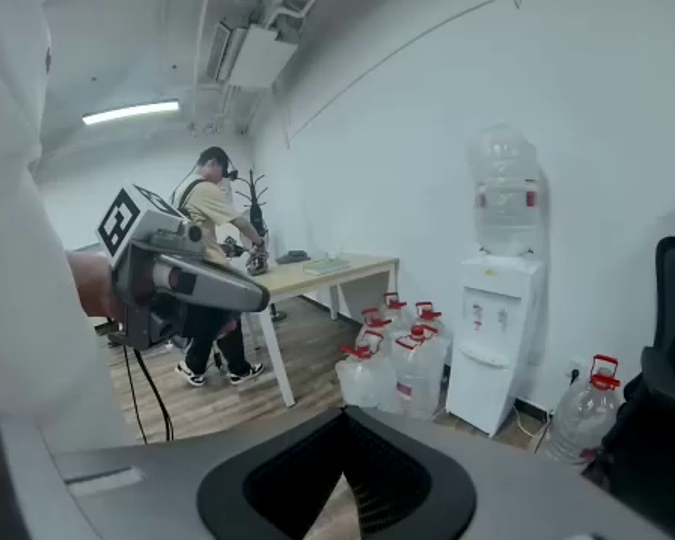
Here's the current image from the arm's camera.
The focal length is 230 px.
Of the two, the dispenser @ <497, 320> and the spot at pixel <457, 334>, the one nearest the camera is the dispenser @ <497, 320>.
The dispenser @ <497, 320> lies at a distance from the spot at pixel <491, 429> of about 1.9 feet.
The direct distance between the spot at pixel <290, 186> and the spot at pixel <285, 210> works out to 1.2 feet.
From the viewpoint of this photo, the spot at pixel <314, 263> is 5.3 feet away.
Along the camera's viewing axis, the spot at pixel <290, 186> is 9.5 feet out.
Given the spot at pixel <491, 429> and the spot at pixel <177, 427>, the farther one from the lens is the spot at pixel <177, 427>.
